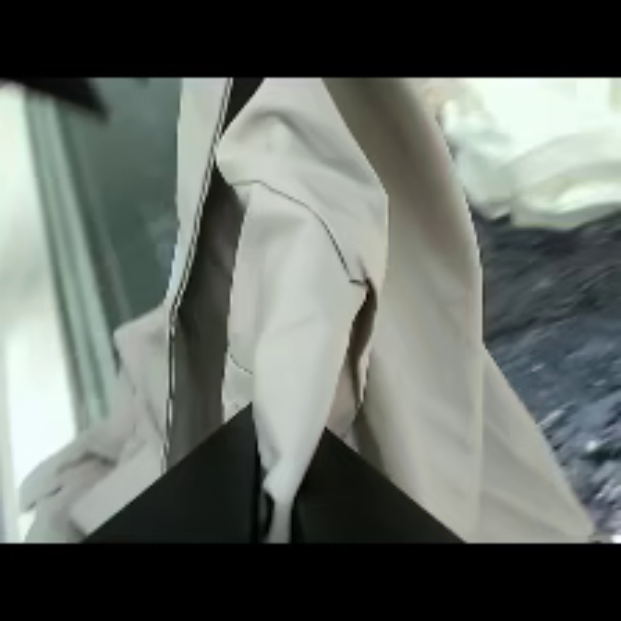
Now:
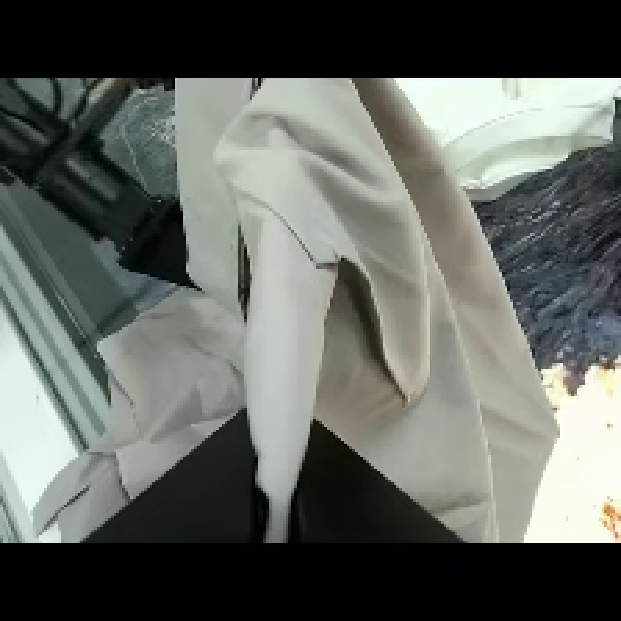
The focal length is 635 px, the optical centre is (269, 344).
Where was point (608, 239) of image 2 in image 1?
out of view
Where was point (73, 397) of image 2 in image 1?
[87, 365]
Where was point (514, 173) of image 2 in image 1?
[598, 199]
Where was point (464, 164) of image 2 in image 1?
[540, 182]
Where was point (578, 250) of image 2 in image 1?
out of view
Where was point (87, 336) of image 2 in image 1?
[116, 306]
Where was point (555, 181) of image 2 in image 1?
out of view
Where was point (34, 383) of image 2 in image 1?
[57, 344]
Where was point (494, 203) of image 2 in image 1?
[569, 231]
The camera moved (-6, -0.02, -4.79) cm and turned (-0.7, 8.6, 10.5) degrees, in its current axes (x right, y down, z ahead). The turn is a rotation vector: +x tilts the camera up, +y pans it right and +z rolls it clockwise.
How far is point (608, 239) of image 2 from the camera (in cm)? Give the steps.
Match in image 1: out of view, so can't triangulate
Depth by eye ≈ 45.9 cm
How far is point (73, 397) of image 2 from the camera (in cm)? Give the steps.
Match in image 1: (87, 365)
Lens distortion: small
Without the rotation = (87, 365) rotated by (0.7, -8.6, -10.5) degrees = (-14, 402)
Shift in x = -14 − 73 = -87 px
Pixels from centre = -14 − 269 = -283 px
Depth = (focal length × move right − pixels from centre × move ahead) / shift = (635 × (-6) − (-283) × (-4.79)) / (-87) = (-3810 − 1355.57) / (-87) = -5165.57 / (-87) = 59.4 cm
